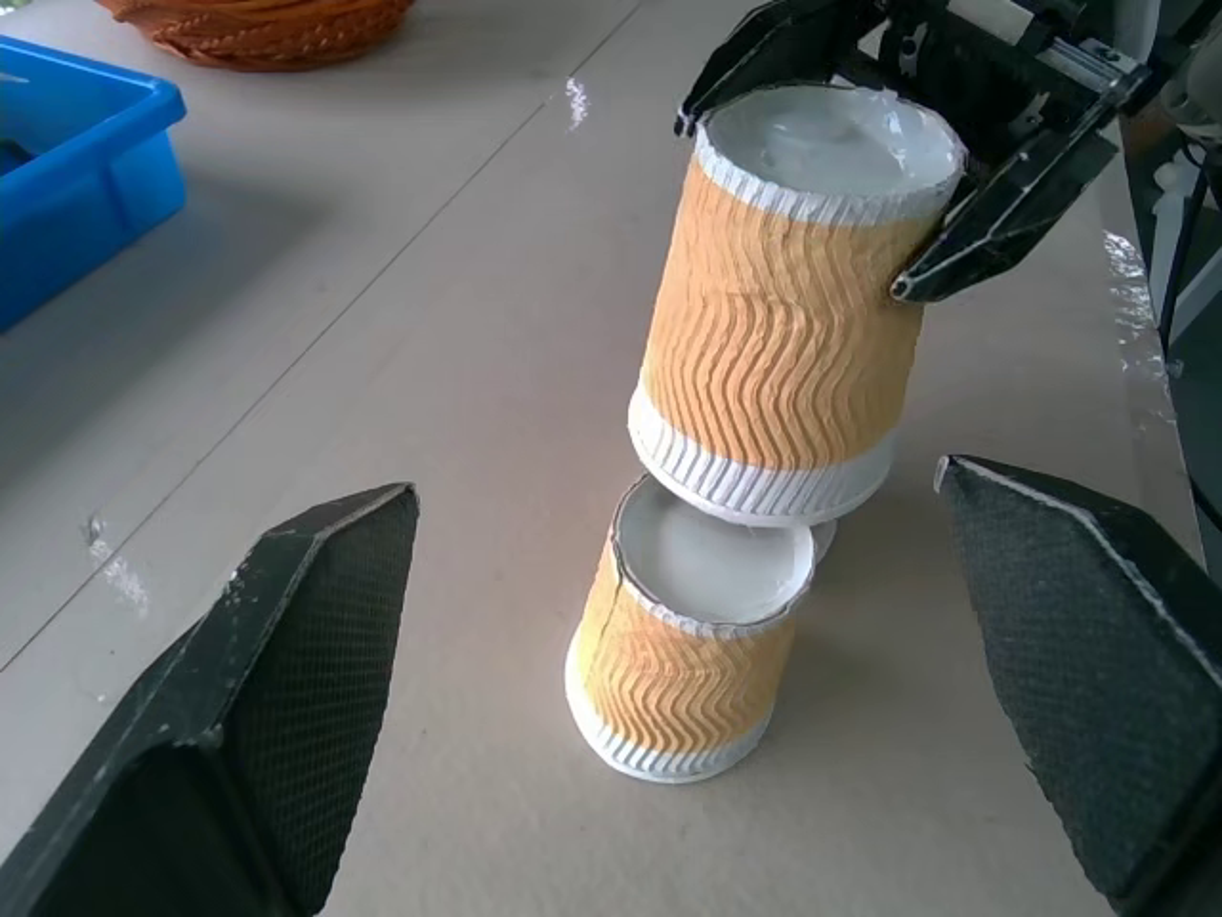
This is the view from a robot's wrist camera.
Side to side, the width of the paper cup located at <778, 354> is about 6 cm.
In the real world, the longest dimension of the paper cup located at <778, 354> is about 11 cm.
